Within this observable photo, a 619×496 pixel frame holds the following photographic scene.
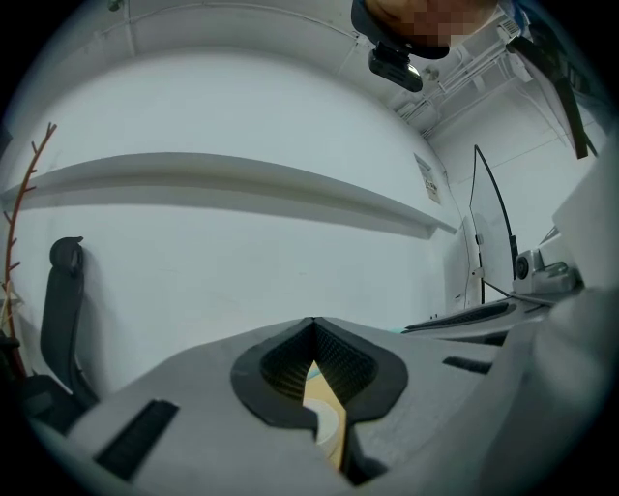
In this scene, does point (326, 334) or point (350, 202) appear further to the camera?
point (350, 202)

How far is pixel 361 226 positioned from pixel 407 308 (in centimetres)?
73.6

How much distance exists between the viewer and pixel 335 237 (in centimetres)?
78.2

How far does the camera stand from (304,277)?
0.672 metres

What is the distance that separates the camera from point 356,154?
769 millimetres

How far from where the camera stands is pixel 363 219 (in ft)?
2.940

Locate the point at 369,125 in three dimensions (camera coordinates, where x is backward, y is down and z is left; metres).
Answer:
(-0.953, -1.005, -0.488)

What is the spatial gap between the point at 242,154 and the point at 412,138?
208.3 cm

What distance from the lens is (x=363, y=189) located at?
0.731m

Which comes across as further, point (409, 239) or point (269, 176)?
point (409, 239)

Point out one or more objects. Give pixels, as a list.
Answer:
- cup (330, 427)

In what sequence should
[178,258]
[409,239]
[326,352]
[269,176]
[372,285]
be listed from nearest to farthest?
[326,352] < [178,258] < [269,176] < [372,285] < [409,239]

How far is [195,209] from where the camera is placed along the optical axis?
1.725ft

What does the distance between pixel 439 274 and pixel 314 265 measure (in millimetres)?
1274

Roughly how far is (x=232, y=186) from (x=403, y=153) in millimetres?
1448

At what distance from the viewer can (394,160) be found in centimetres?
96.1

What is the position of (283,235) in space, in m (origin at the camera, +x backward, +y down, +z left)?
(-0.669, -0.051, 0.125)

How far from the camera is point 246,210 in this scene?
2.025 feet
